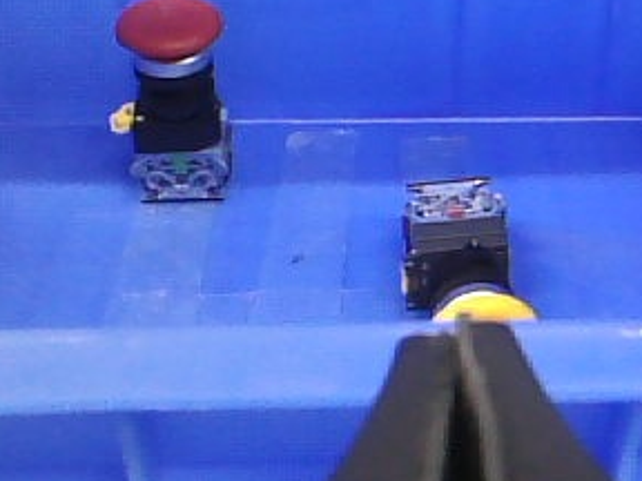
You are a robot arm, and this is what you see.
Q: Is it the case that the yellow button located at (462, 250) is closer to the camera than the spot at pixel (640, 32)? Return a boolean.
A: True
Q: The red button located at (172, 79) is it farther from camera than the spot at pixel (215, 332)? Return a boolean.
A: True
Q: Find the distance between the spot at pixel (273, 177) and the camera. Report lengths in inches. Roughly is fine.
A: About 16 in
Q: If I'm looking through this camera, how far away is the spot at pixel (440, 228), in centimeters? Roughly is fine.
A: About 35 cm
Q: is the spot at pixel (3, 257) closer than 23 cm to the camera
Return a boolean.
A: False
